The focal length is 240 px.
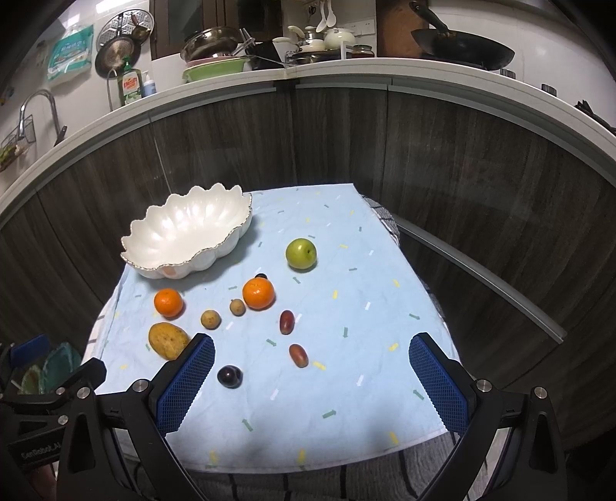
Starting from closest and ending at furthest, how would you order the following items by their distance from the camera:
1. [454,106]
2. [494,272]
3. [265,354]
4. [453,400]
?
[453,400], [265,354], [454,106], [494,272]

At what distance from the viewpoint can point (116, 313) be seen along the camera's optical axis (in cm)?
31.4

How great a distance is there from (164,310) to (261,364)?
167 mm

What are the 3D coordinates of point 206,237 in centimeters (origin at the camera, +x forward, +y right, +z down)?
(45.5, -21.7, -5.7)

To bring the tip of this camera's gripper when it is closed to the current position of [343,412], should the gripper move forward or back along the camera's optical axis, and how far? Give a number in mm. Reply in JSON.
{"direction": "forward", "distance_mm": 83}

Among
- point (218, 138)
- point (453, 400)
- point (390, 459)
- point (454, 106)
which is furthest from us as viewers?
point (218, 138)

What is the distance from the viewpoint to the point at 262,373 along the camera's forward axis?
253 mm

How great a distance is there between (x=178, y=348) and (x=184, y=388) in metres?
0.217

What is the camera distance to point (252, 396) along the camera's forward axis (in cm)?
23.2

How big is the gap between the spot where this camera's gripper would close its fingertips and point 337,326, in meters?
0.177

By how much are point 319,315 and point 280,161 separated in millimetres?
632

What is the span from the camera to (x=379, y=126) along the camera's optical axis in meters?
0.462

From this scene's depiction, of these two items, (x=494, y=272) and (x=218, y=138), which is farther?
(x=218, y=138)

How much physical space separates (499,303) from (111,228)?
1.022 m

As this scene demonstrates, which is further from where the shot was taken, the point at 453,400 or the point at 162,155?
the point at 162,155

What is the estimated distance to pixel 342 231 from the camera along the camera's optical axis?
44.6 centimetres

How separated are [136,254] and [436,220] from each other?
2.094 ft

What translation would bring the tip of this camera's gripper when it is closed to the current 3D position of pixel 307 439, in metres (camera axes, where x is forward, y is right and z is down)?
(0.064, -0.005, 0.139)

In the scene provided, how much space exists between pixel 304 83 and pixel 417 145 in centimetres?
40.6

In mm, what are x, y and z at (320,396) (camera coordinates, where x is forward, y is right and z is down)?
(229, 11, 142)

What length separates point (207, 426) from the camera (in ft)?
0.661

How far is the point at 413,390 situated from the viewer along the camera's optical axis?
0.220m

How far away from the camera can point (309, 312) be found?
317mm

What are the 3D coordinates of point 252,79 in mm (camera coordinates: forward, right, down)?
(517, -169, -537)

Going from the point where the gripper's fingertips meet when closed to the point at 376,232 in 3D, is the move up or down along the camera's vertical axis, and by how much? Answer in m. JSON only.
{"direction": "up", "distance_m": 0.098}

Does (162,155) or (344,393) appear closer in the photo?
(344,393)

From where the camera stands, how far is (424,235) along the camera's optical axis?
1.716 ft
